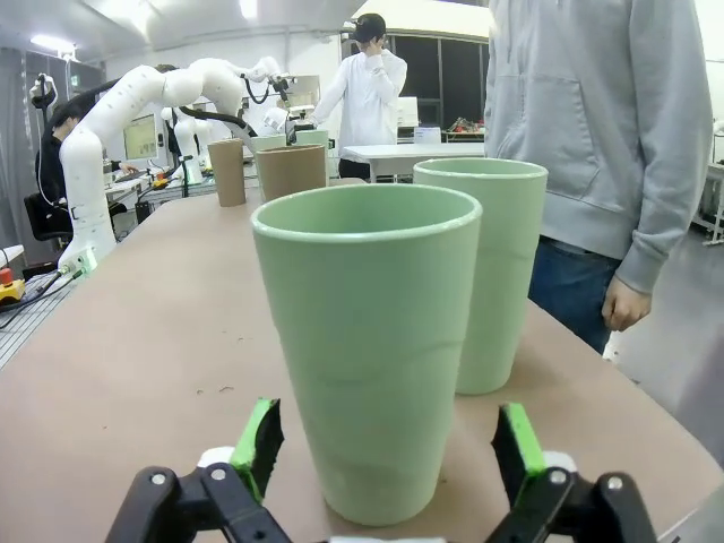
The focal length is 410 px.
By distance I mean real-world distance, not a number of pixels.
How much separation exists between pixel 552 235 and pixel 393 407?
0.548 m

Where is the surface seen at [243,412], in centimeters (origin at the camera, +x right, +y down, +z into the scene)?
(-8.6, 9.3, 27.8)

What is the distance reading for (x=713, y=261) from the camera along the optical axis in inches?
106.27

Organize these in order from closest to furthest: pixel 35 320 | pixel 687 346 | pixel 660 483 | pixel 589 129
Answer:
pixel 660 483, pixel 589 129, pixel 35 320, pixel 687 346

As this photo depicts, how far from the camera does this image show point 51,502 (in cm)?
18.1

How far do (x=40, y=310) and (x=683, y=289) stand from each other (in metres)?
3.465

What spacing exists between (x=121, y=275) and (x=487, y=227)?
0.564m

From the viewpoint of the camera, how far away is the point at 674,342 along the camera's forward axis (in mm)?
1732

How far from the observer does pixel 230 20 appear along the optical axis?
4.560 metres

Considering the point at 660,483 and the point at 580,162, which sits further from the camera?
the point at 580,162

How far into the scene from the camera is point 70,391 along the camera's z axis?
29.4cm

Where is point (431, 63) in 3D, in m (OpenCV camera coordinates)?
(1.103, -3.510, 5.771)

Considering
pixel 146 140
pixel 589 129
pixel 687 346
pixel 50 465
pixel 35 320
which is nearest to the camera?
pixel 50 465

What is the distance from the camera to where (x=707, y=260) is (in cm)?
273.9

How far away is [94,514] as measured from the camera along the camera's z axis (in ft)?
0.596

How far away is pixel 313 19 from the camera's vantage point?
16.574 feet

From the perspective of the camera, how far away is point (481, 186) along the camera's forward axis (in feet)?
0.711

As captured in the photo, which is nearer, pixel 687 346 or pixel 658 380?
pixel 658 380

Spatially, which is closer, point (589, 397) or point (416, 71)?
point (589, 397)

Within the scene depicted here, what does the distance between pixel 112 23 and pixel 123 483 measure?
572.3 cm

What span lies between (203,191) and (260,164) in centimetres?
208.6

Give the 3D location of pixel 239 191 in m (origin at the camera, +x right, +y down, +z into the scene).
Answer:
(-0.307, -0.230, 0.964)

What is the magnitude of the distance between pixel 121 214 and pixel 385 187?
9.196 feet
